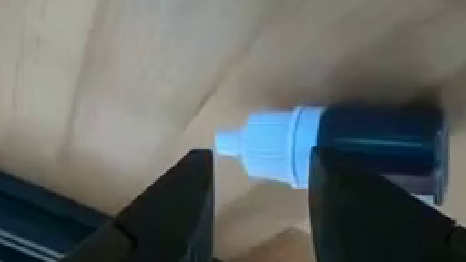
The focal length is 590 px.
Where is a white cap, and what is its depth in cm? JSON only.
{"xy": [272, 144], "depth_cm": 12.1}
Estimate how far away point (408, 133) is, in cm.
10.8
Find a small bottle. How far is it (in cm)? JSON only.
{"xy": [390, 139], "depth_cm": 10.8}
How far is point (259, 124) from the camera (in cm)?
12.7
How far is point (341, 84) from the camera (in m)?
0.118
